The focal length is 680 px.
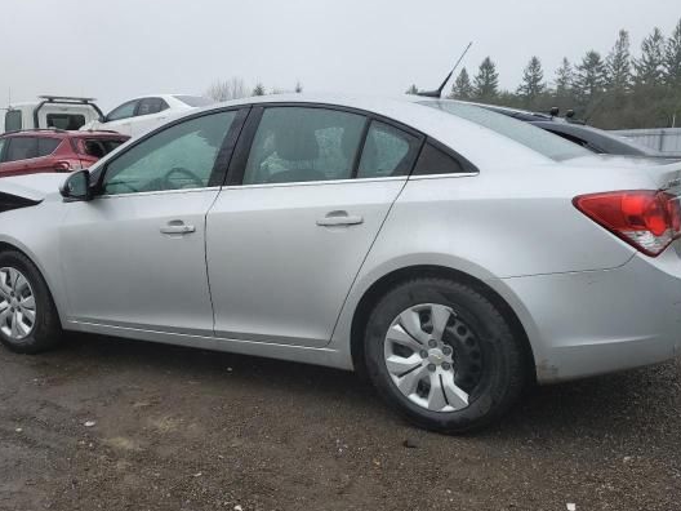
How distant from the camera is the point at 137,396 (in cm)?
365

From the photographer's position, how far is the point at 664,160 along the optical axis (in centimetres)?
351

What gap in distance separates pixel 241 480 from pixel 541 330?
136cm

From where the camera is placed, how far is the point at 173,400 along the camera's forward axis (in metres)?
3.59

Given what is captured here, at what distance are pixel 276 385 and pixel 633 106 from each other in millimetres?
50448

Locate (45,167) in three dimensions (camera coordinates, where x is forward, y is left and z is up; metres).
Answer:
(10.09, 4.35, 1.30)

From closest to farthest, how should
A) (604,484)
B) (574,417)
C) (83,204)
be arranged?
(604,484) → (574,417) → (83,204)

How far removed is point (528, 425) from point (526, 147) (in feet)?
4.23

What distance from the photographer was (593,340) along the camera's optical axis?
9.00ft

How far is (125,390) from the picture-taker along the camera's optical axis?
3748mm

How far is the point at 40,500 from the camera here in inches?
103

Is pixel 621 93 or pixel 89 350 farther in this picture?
pixel 621 93

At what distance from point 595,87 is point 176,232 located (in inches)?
2767

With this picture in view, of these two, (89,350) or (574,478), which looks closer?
(574,478)

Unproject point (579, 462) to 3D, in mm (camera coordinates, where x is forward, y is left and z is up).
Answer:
(2814, -1001, -866)

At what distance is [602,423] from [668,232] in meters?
0.96

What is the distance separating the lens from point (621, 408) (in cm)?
333

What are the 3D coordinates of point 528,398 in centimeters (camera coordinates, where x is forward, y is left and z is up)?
(348, -97, -73)

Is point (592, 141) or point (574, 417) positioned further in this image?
point (592, 141)

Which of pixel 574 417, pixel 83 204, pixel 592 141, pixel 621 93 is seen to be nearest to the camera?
pixel 574 417

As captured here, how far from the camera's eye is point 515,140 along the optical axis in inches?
124

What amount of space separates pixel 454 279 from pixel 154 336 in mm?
1829

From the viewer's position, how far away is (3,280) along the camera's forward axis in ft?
14.2
